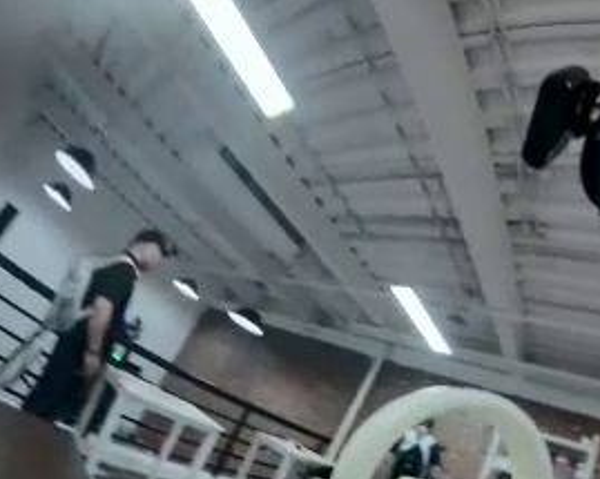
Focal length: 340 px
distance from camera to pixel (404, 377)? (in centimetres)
It's 399.6 cm away.
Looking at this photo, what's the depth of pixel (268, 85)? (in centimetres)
Approximately 179.9 cm.
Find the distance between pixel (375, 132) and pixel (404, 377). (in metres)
About 3.127 m apart.
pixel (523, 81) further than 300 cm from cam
No.
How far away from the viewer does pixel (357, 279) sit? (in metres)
About 3.921 m.
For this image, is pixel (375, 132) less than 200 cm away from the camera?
No.
